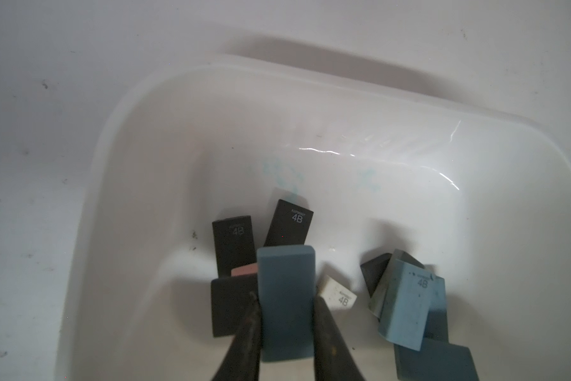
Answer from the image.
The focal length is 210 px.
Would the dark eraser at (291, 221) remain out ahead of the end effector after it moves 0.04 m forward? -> Yes.
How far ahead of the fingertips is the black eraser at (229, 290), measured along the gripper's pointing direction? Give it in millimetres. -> The black eraser at (229, 290): 13 mm.
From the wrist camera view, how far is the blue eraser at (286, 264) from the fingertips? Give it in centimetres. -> 2.2 cm away.
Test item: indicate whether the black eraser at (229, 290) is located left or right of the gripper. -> From what I can see, left.
